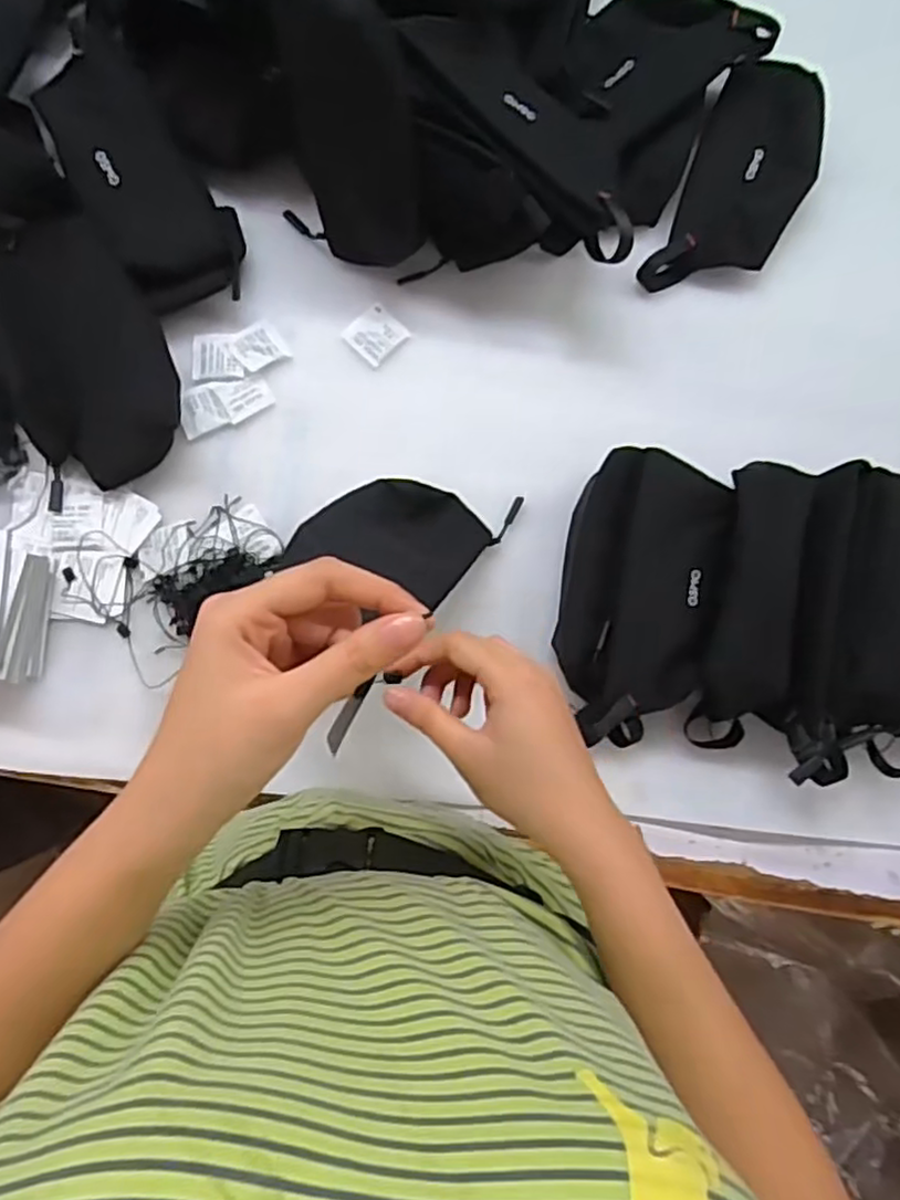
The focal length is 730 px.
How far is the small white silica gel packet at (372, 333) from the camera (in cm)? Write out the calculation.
Edge pixels: (356, 354), (394, 317)
True size ≈ 4.2 cm
Size in pixels = √((394 − 356)² + (354 − 317)²) = 53 px
Depth = focal length × true size ÷ size in pixels = 730 × 4.2 ÷ 53 = 57.8 cm
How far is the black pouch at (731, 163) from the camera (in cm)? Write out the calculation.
Edge pixels: (766, 60), (662, 290)
True size ≈ 20.6 cm
Size in pixels = √((766 − 662)² + (290 − 60)²) = 252 px
Depth = focal length × true size ÷ size in pixels = 730 × 20.6 ÷ 252 = 59.7 cm
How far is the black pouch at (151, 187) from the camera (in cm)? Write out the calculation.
Edge pixels: (70, 59), (236, 298)
True size ≈ 22.6 cm
Size in pixels = √((236 − 70)² + (298 − 59)²) = 291 px
Depth = focal length × true size ÷ size in pixels = 730 × 22.6 ÷ 291 = 56.7 cm
